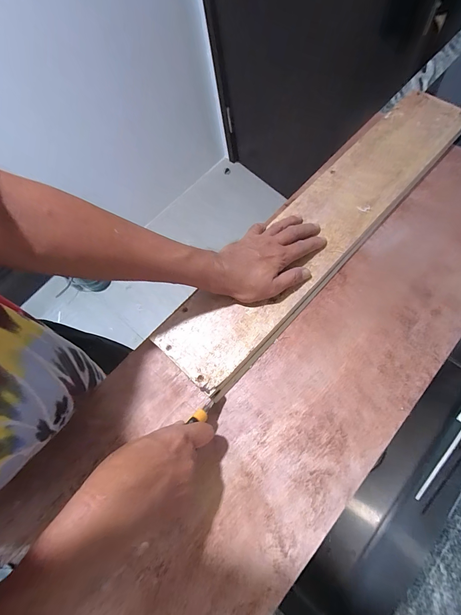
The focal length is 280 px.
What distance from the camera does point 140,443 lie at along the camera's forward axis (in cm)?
26.4

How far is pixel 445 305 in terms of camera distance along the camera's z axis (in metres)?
0.366

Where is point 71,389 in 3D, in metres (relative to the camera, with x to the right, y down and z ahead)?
(-0.179, 0.097, 0.336)

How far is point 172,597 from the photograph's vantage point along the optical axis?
0.911 feet

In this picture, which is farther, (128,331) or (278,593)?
(128,331)

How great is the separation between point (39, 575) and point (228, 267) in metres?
0.319

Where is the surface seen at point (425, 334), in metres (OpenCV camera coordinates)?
(0.264, 0.039, 0.355)

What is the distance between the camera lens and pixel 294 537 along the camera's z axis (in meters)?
0.282

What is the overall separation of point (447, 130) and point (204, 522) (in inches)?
27.48

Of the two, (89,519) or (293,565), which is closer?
(89,519)

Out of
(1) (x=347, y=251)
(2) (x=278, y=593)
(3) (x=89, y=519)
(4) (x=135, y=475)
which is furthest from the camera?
(1) (x=347, y=251)

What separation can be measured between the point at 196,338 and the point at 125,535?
0.219 m

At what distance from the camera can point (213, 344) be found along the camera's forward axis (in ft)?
1.233

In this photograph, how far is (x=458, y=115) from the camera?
495mm

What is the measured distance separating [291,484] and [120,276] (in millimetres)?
306

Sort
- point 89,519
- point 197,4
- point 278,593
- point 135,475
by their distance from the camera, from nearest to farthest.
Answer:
point 89,519
point 135,475
point 278,593
point 197,4

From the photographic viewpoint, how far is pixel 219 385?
351mm

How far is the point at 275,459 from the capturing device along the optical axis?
1.047ft

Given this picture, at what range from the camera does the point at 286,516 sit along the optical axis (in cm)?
29.2

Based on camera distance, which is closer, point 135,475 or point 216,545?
point 135,475

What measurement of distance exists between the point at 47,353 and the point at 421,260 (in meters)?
0.498

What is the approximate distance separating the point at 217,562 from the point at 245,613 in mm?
52

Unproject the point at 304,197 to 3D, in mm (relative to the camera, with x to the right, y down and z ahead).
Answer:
(122, -171, 460)
